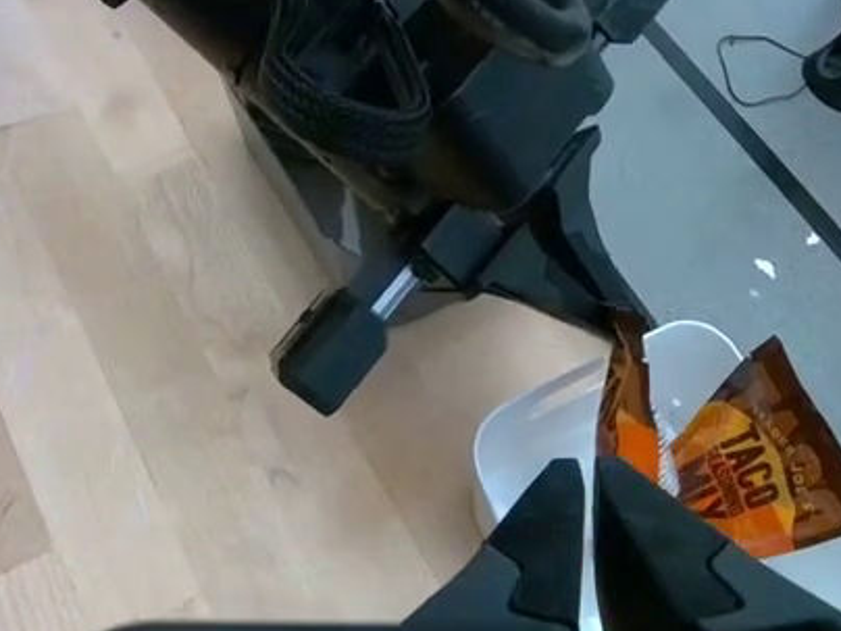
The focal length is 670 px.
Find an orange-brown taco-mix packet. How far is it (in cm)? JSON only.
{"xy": [773, 486], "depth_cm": 28.1}
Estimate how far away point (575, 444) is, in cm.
35.6
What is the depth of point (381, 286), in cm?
21.4
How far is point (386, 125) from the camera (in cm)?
16.9
